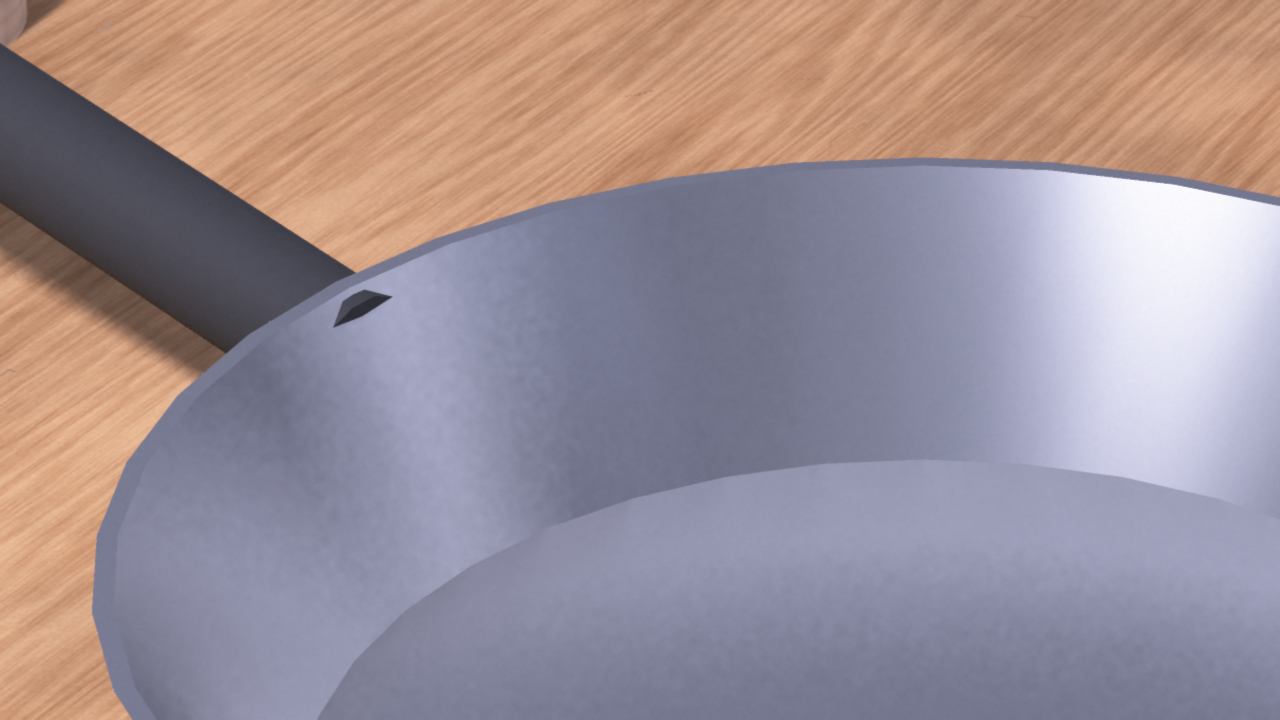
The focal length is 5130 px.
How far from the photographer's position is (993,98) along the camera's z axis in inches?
37.56

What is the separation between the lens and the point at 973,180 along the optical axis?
0.83 m

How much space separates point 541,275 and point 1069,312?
86 millimetres

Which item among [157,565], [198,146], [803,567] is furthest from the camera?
[198,146]

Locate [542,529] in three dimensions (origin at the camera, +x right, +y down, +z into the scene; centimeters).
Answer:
(-1.5, 2.7, 81.1)

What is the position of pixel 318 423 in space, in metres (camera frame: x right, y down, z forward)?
(-0.049, 0.010, 0.786)

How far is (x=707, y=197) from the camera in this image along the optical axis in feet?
2.71

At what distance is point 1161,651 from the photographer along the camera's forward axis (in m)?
0.78

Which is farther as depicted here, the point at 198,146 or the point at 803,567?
the point at 198,146

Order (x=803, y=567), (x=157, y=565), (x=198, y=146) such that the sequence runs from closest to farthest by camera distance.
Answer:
(x=157, y=565) → (x=803, y=567) → (x=198, y=146)

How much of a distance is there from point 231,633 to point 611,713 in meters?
0.06

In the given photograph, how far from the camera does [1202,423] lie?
81.8 cm

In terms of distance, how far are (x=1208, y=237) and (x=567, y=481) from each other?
11.0cm

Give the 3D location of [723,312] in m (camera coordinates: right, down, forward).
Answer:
(0.013, -0.008, 0.826)

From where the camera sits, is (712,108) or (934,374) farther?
(712,108)

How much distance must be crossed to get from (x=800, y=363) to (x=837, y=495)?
0.077ft

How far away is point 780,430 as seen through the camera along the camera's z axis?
0.83 meters

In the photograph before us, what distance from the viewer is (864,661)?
775mm

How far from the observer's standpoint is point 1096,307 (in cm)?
82.5

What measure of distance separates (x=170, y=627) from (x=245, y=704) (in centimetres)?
2.0

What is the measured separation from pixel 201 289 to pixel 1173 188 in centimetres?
15.6

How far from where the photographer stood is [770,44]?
97.6cm
